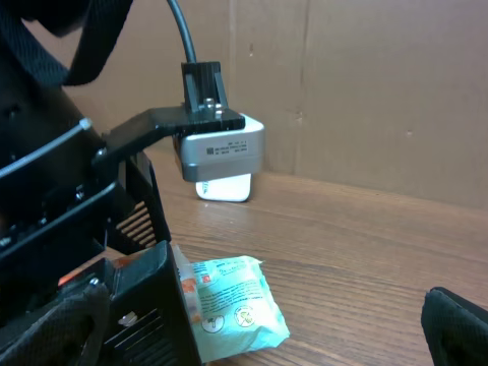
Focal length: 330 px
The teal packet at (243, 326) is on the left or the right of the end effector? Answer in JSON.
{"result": "left"}
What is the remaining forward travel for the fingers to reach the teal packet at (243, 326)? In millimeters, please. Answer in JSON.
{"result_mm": 66}
